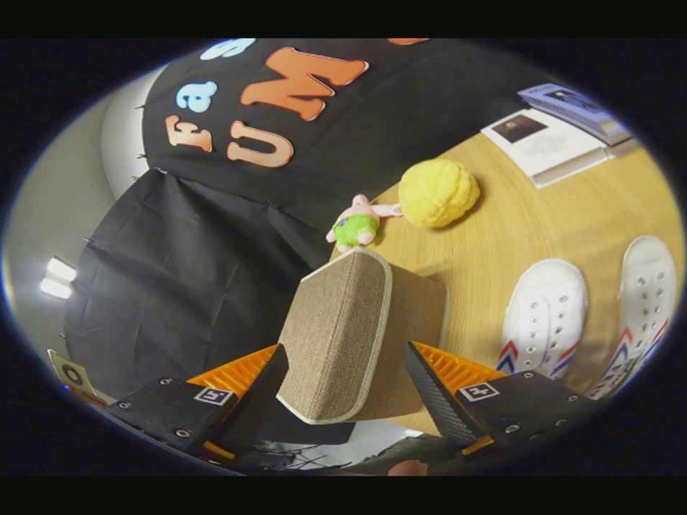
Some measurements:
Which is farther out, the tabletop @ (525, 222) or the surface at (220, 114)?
The surface at (220, 114)
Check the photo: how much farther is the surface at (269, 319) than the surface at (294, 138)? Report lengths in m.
0.278 m
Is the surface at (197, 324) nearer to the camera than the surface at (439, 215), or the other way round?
The surface at (439, 215)
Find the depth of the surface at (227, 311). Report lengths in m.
0.920 m
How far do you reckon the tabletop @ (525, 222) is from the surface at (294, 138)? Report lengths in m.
0.779 m
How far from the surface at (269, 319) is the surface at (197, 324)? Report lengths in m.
0.337 m
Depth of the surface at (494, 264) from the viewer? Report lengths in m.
0.257 m
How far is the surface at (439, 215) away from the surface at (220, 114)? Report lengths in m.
0.838 m
